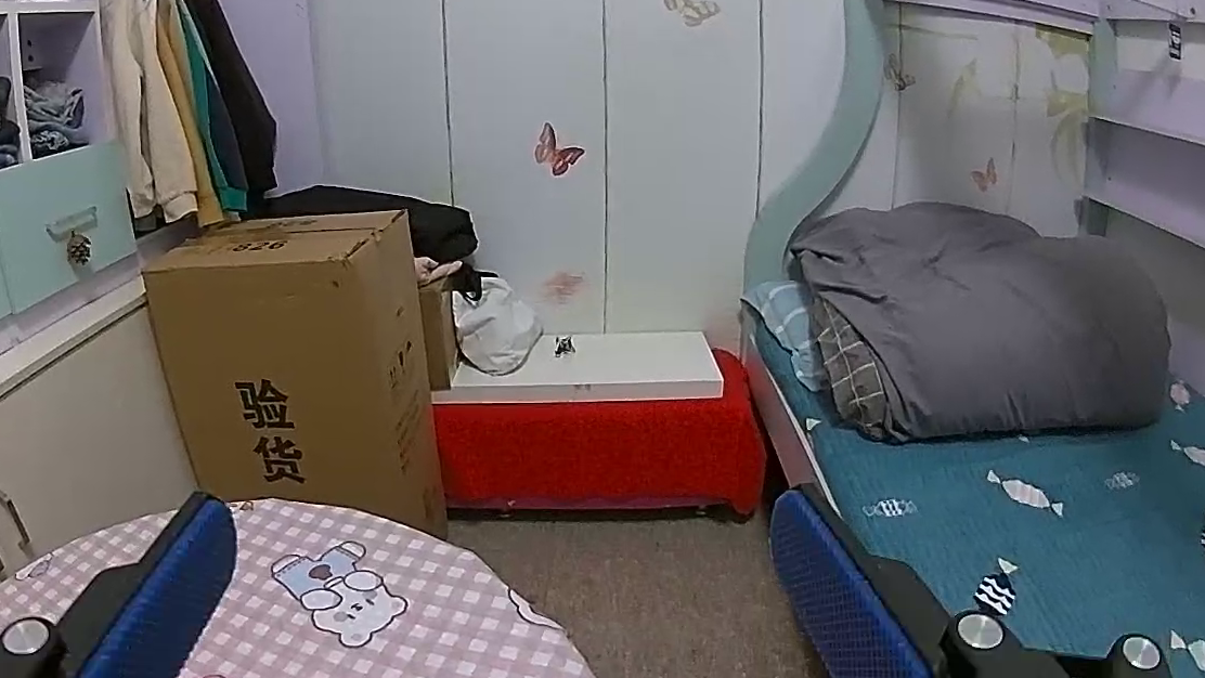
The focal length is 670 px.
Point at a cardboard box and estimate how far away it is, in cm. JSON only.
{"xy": [436, 296], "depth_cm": 151.8}
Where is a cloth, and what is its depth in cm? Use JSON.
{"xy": [153, 144], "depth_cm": 119.7}
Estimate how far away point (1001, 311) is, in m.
1.03
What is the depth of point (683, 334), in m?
1.76
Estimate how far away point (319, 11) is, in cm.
159.8
